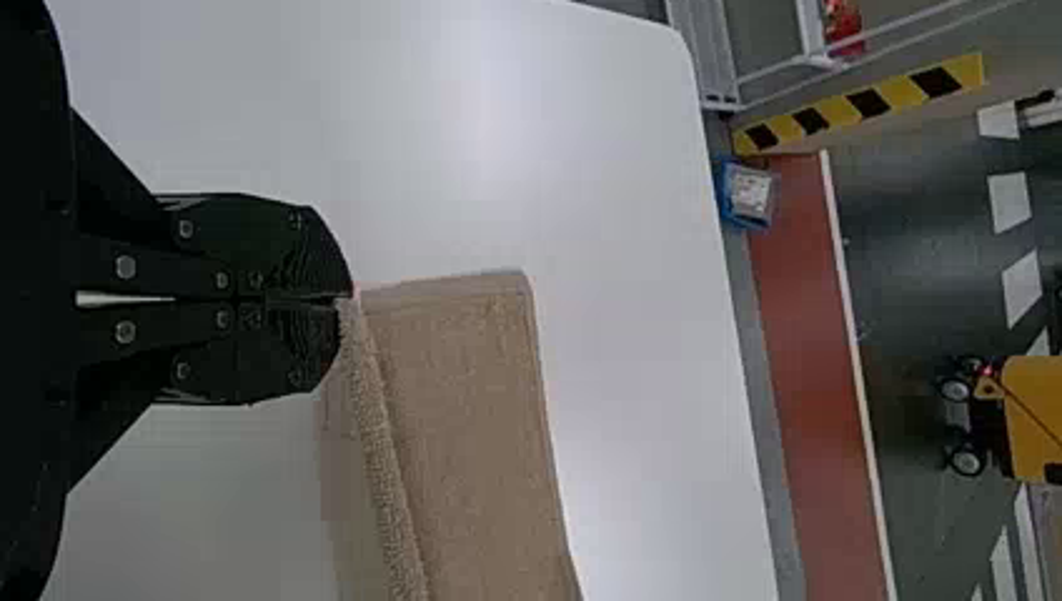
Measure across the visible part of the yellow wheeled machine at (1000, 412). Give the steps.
Actual size ~ 71.0 cm
Opposite edges: (1000, 359), (1000, 467)
Apparent size = 467 - 359 = 108 px
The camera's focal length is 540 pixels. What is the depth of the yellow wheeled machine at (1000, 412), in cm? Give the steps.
Distance from the camera = focal length * actual size / apparent size = 540 * 71.0 / 108 = 355.0 cm
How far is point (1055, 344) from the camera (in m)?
6.696
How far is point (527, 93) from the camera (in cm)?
43.6
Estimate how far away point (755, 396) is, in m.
2.263
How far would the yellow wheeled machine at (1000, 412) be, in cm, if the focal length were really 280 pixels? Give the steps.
Distance from the camera = focal length * actual size / apparent size = 280 * 71.0 / 108 = 184.1 cm
